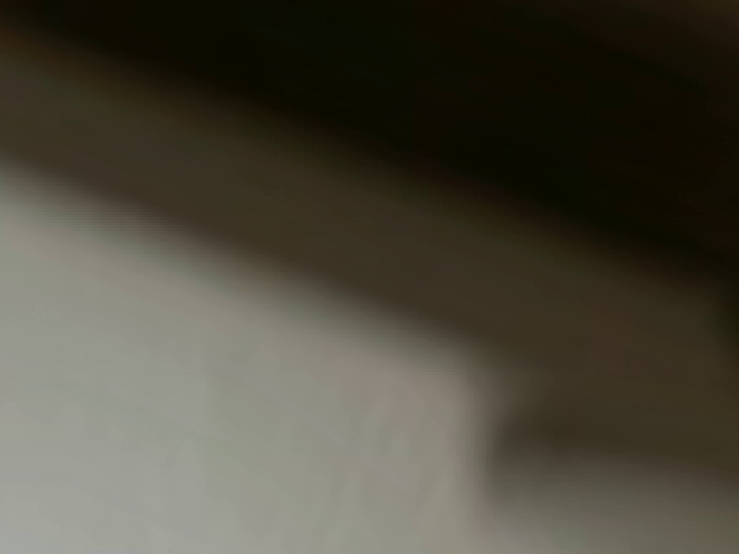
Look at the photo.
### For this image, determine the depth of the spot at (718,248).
19.7 cm

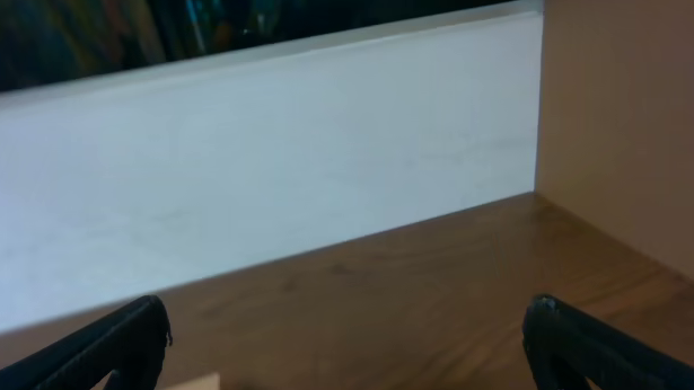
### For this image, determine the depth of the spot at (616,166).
58.8 cm

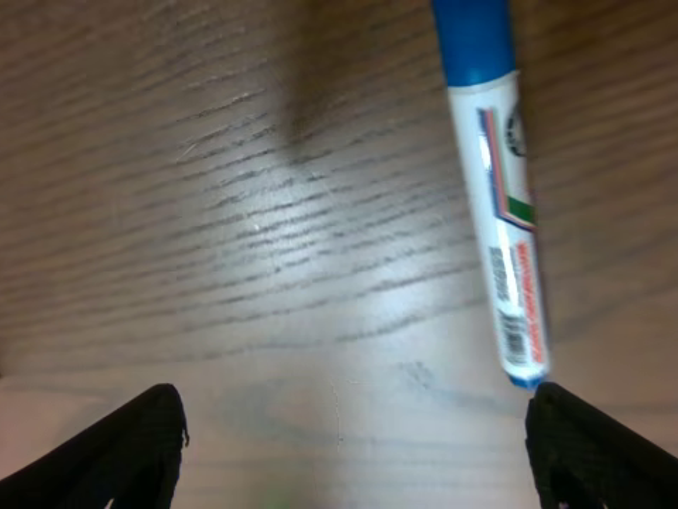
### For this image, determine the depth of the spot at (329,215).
13.5 cm

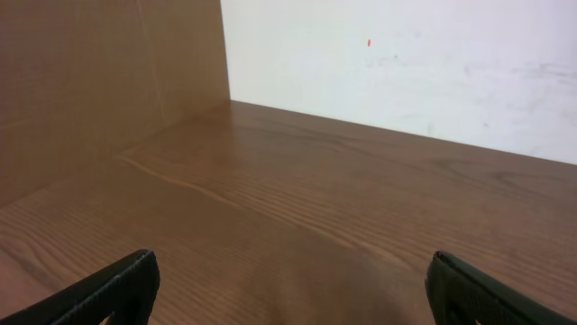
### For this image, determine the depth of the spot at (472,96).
51.9 cm

